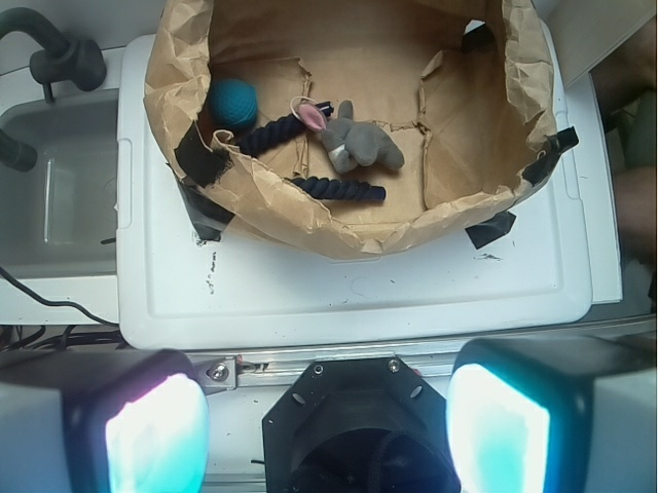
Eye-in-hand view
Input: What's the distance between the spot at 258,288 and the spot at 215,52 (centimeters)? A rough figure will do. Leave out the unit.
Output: 21
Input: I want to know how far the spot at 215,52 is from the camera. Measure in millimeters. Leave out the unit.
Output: 285
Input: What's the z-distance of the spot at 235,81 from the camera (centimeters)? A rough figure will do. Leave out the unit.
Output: 27
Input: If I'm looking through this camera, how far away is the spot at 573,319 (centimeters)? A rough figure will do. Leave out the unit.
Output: 28
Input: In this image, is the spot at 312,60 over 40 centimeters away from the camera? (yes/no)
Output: No
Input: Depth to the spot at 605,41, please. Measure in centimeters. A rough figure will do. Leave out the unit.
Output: 23
